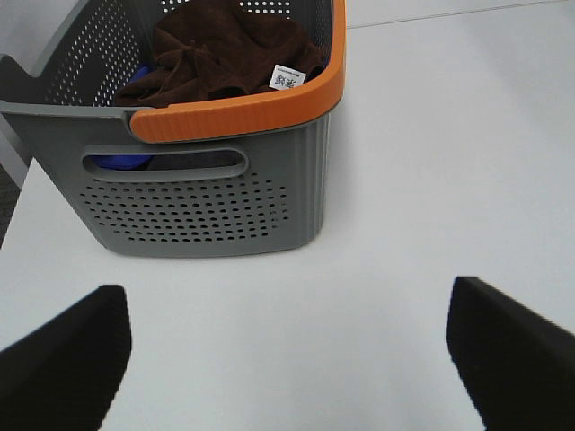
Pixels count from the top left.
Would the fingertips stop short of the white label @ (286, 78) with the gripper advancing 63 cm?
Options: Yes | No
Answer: No
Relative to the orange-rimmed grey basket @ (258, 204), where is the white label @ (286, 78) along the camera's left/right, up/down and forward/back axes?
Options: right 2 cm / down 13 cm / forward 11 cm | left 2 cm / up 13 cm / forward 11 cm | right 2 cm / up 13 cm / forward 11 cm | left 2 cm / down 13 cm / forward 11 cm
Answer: right 2 cm / up 13 cm / forward 11 cm
